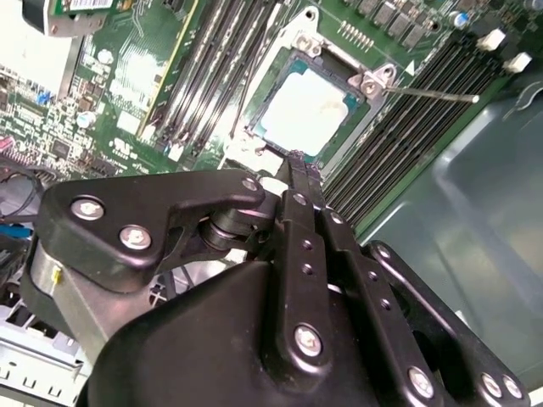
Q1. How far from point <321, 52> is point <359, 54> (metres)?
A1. 0.022 m

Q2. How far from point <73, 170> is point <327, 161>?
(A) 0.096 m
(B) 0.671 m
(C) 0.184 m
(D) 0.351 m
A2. (C) 0.184 m

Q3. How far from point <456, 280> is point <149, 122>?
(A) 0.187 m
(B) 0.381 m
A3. (A) 0.187 m

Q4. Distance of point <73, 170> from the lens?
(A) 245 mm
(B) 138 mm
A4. (A) 245 mm

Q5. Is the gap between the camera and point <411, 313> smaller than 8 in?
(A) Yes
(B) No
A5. (A) Yes

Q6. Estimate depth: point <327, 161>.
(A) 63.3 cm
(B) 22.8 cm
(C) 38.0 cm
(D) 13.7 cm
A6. (B) 22.8 cm

